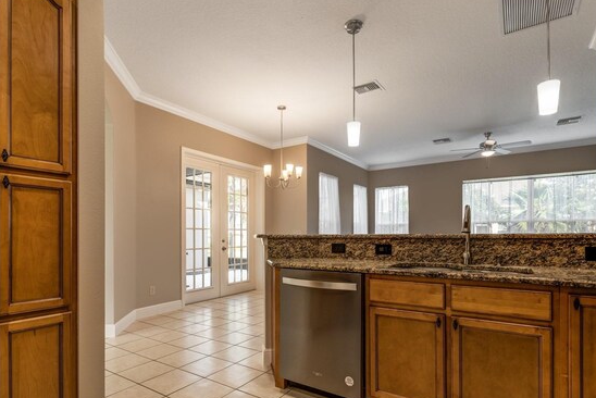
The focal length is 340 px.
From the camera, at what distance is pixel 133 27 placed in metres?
2.93

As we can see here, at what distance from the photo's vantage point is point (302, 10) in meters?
2.71

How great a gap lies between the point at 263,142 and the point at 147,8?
3.95 m

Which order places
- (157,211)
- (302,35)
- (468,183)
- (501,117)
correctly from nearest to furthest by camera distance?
1. (302,35)
2. (157,211)
3. (501,117)
4. (468,183)

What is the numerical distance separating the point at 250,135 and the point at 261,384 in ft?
14.7

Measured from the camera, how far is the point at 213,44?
319 centimetres

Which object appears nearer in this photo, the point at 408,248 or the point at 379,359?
the point at 379,359

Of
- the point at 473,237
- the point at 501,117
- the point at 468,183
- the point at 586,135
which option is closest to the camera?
the point at 473,237

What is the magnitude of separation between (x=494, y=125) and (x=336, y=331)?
17.3 feet

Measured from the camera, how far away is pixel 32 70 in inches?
61.3

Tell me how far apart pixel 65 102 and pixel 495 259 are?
8.64ft

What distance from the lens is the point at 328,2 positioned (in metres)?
2.62

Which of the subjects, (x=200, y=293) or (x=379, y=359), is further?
(x=200, y=293)

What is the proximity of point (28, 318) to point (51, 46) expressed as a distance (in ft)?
4.22

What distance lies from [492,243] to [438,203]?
653 cm

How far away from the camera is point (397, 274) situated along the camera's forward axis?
6.58 ft

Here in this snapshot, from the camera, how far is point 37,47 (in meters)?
1.58

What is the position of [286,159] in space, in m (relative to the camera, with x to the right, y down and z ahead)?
(-0.23, -0.78, 6.69)

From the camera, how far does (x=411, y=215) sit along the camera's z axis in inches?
344

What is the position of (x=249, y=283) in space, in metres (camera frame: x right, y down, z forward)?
(-0.90, 1.57, 6.27)

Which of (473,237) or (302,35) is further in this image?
(302,35)

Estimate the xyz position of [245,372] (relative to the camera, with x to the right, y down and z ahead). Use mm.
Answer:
(-428, 1407, 2732)

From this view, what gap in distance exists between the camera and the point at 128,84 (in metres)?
3.97
